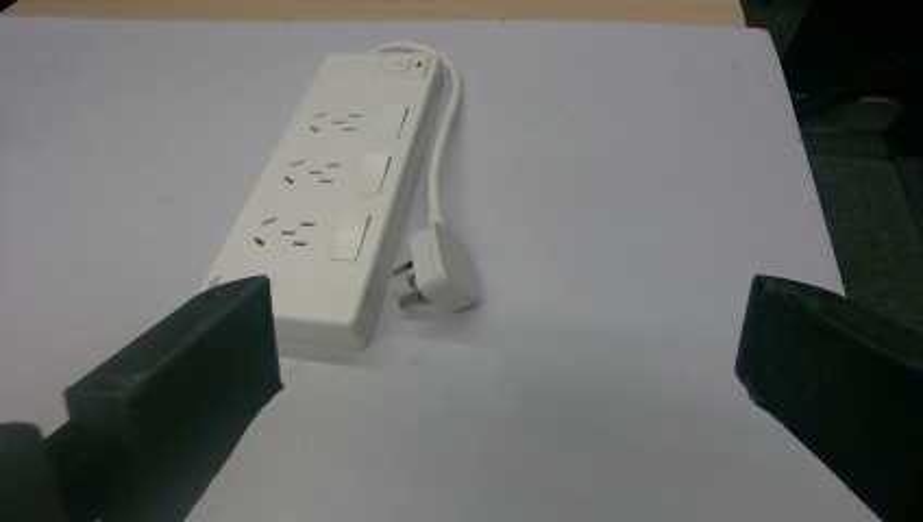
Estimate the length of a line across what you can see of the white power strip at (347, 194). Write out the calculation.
Actual span ≈ 8.9 cm
Edge pixels: (265, 170), (407, 213)
Apparent span = √((407 − 265)² + (213 − 170)²) = 148 px
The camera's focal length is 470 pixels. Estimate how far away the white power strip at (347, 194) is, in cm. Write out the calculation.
Depth = focal length × actual span / apparent span = 470 × 8.9 / 148 = 28.3 cm
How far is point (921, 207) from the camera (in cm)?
98.1
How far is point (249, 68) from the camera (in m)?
0.39
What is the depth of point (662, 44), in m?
0.35
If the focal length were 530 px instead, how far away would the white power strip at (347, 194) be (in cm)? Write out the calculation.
Depth = focal length × actual span / apparent span = 530 × 8.9 / 148 = 31.9 cm
